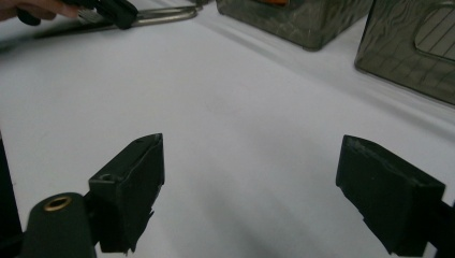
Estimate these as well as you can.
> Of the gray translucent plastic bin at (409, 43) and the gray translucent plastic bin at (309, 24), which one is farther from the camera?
gray translucent plastic bin at (309, 24)
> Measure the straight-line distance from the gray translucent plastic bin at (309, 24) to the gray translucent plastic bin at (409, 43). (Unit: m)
0.077
